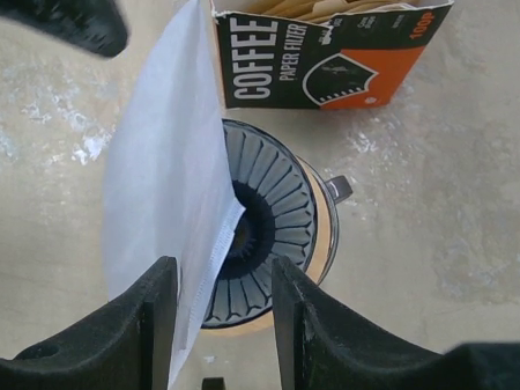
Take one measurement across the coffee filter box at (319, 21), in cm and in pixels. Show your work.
Actual size: about 12.9 cm
Endpoints: (215, 21), (442, 21)
Size in pixels = 442 - 215 = 227 px
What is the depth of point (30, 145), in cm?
37.6
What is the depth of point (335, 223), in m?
0.273
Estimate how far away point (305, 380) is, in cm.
8.5
